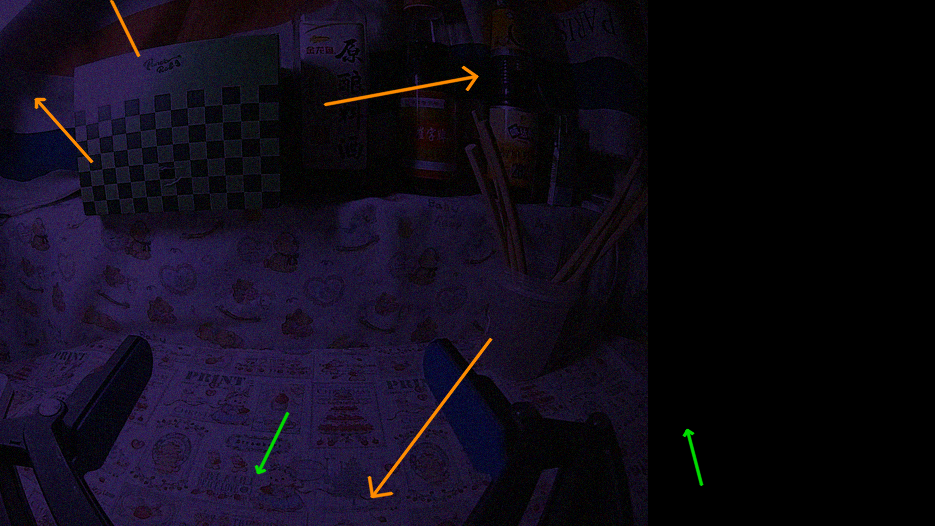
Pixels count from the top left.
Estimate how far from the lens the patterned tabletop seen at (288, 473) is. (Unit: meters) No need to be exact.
0.17 metres.
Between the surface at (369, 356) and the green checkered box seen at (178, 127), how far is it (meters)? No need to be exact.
0.26 metres.
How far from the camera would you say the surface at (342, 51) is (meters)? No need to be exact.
0.24 metres.
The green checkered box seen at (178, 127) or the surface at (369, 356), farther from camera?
The surface at (369, 356).
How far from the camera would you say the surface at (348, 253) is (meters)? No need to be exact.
0.28 metres.
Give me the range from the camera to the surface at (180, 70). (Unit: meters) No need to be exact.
0.19 metres.
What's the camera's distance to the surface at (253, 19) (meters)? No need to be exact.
0.29 metres.
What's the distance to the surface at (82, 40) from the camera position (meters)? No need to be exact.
0.21 metres.
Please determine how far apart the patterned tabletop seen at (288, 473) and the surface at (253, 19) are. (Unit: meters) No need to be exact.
0.44 metres.
